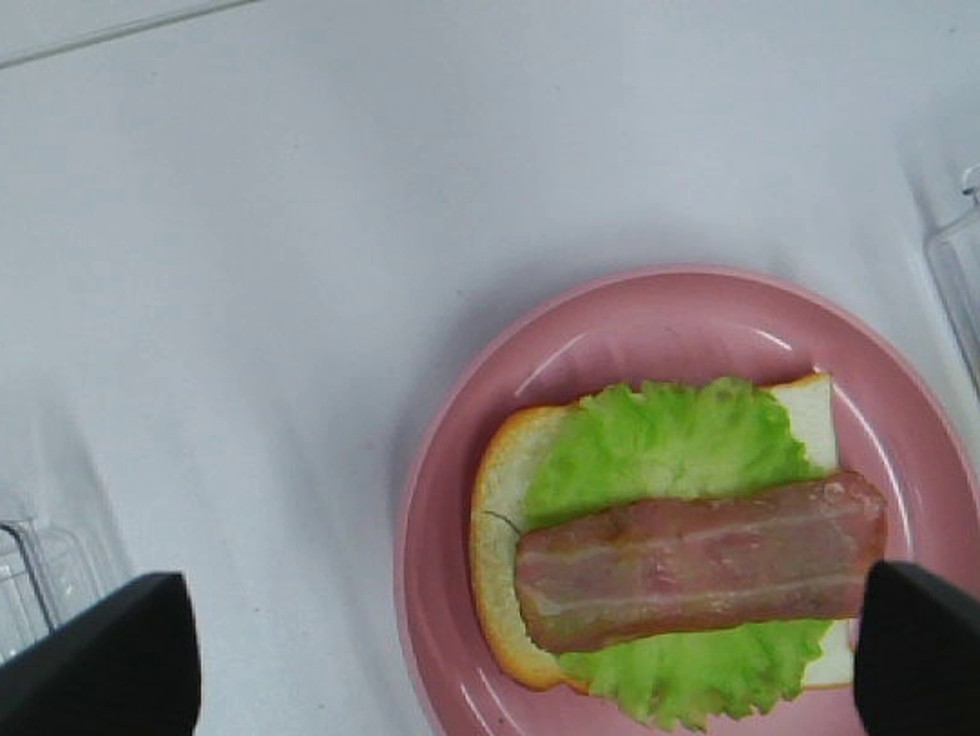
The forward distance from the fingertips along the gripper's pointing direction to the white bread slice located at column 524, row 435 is 174 mm.
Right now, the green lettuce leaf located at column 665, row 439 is 191 mm from the gripper tips.
